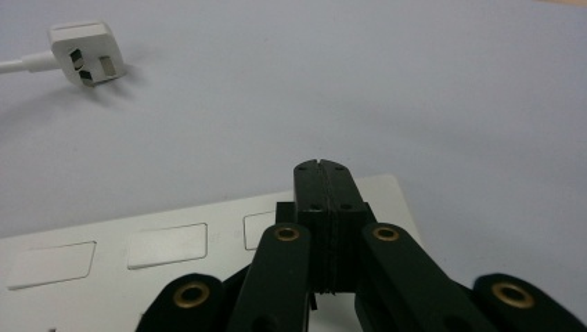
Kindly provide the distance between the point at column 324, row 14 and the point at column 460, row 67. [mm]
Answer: 107 millimetres
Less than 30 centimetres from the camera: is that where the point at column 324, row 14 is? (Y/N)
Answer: Y
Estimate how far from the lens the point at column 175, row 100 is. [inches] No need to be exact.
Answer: 8 inches
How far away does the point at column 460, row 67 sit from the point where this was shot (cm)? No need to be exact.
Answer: 19 centimetres
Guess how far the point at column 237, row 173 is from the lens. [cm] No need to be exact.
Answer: 16 centimetres
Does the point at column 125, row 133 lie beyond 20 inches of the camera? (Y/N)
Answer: N
